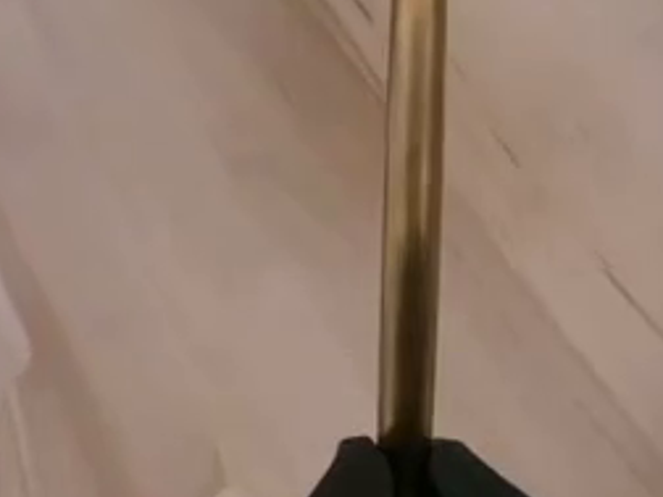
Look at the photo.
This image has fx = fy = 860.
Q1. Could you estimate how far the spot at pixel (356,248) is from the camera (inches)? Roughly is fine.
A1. Around 8 inches

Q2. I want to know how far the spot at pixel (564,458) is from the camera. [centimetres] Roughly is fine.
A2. Around 16 centimetres

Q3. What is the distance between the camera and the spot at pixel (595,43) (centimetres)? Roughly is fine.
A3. Around 17 centimetres

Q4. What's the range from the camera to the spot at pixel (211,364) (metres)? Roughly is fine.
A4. Around 0.22 metres

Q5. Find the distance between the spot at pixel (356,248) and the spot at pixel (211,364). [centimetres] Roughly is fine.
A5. Around 5 centimetres

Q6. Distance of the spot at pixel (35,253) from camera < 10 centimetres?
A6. No

